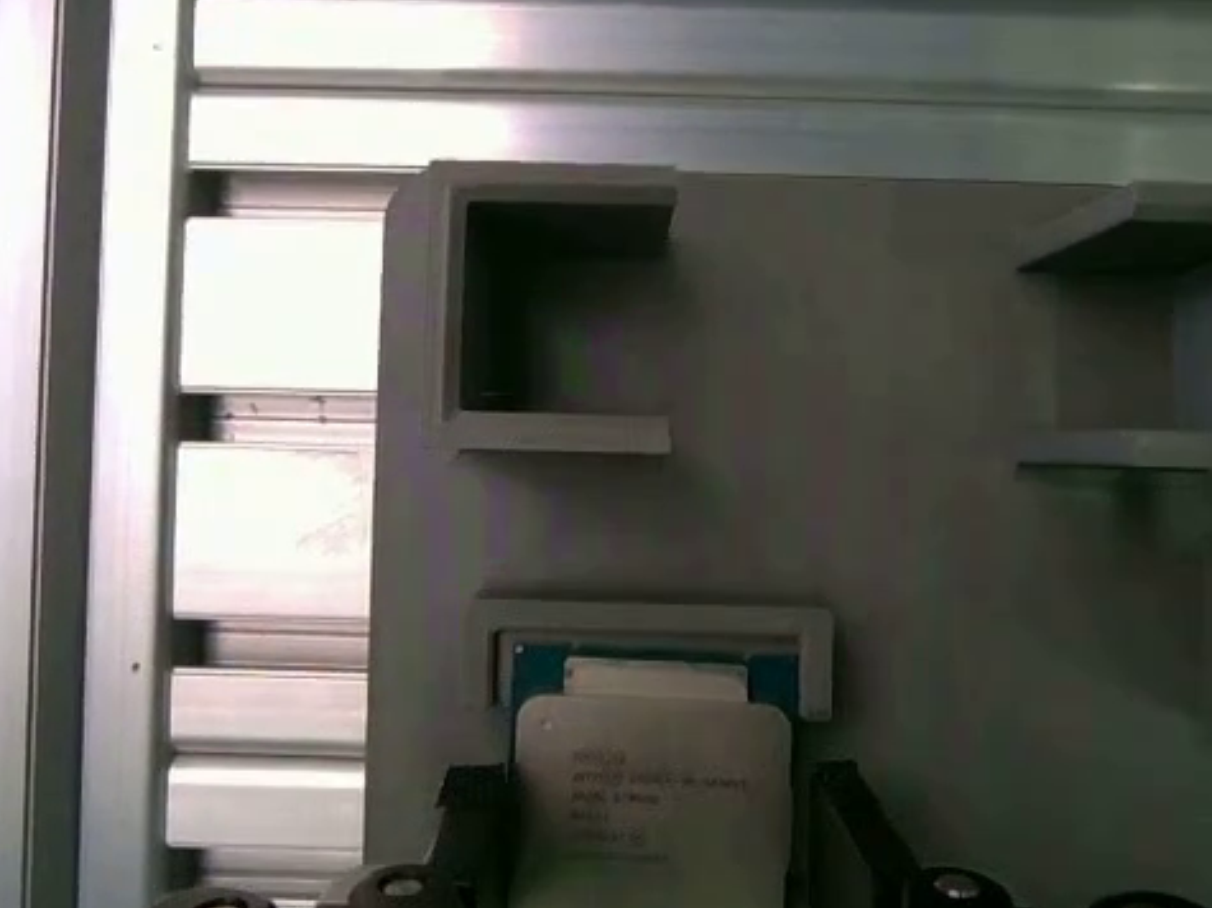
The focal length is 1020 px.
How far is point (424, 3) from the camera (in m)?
0.18
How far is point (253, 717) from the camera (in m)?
0.18
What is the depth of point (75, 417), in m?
0.18
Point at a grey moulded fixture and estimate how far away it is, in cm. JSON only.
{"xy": [1210, 312], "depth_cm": 16.0}
